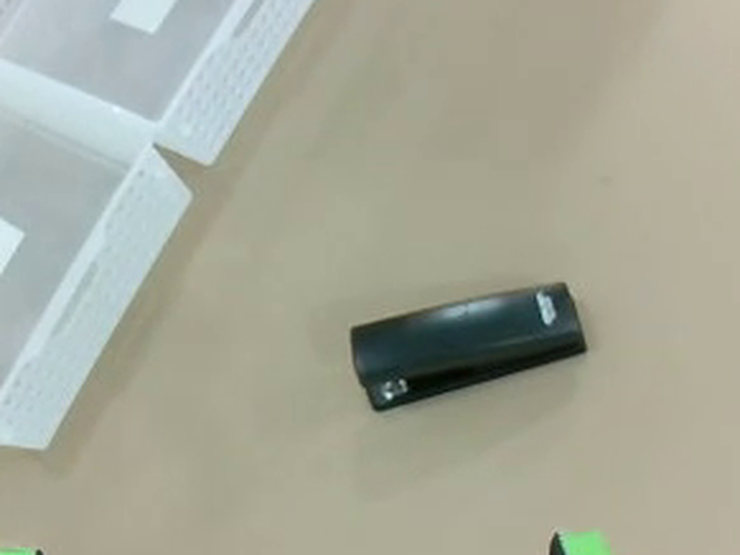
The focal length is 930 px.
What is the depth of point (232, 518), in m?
0.512
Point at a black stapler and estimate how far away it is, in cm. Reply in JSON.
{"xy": [428, 352], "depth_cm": 45.4}
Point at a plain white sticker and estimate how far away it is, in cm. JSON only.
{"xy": [146, 3], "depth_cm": 66.7}
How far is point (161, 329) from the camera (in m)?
0.570
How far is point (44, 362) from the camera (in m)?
0.534
